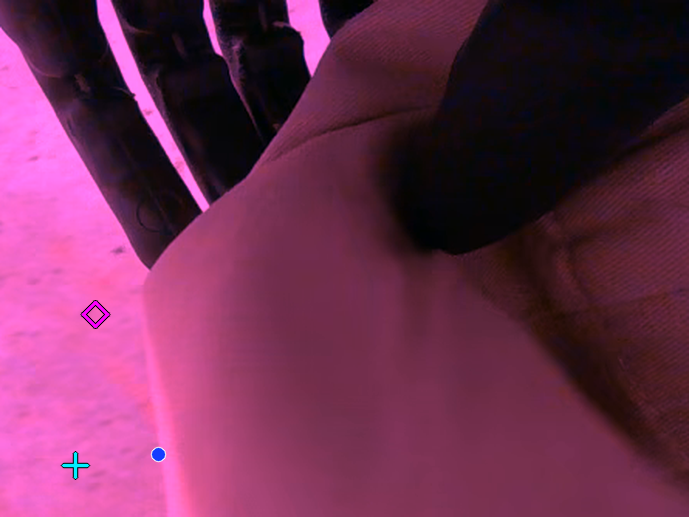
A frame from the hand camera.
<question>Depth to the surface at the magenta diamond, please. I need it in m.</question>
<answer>0.562 m.</answer>
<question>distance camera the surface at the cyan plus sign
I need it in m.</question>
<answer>0.504 m.</answer>
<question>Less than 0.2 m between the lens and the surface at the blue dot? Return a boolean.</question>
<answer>False</answer>
